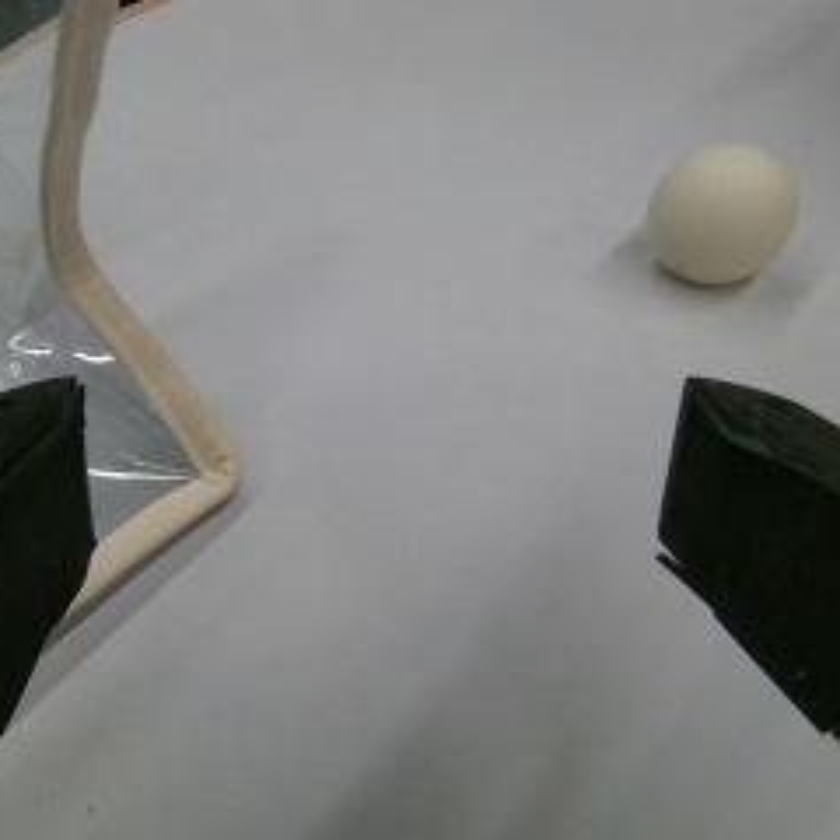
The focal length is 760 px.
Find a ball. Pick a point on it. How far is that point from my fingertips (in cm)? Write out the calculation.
Where the fingertips would meet: pixel (393, 433), depth ≈ 11.2 cm
Ball: pixel (722, 211), depth ≈ 21.2 cm
Forward = object depth - fingertip depth = 21.2 - 11.2 = 10.0 cm
Right of the fingertips ≈ 10.1 cm
Down from the fingertips ≈ -6.1 cm
Distance = √(forward² + right² + down²) = √(10.0² + 10.1² + (-6.1)²) = 15.5 cm
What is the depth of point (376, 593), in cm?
16.6
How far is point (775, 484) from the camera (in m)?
0.079
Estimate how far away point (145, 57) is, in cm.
41.3
